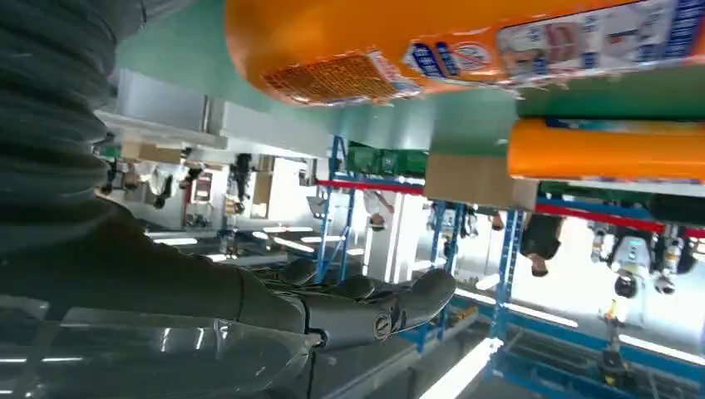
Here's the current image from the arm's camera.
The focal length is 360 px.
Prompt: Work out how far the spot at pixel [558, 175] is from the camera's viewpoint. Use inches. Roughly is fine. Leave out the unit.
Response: 16

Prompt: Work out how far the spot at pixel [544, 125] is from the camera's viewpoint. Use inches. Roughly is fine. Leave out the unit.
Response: 16

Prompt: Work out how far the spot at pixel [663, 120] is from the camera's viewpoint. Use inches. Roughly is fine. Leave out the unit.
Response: 14

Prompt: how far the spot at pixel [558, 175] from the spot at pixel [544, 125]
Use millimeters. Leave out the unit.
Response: 60

